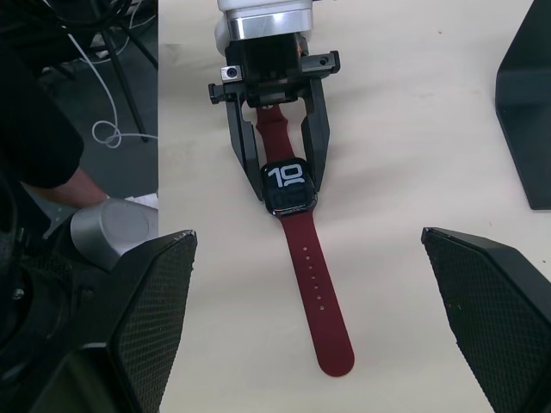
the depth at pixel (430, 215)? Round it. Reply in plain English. The camera is separated from pixel (430, 215) by 22 cm.
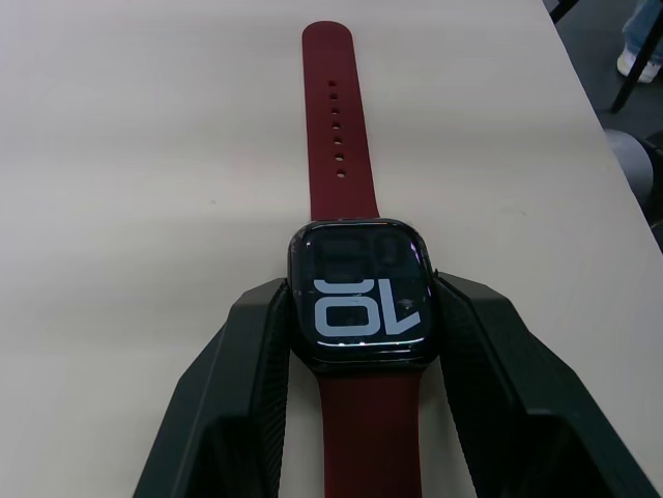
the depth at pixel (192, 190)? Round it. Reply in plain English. The camera is separated from pixel (192, 190) by 12 cm.
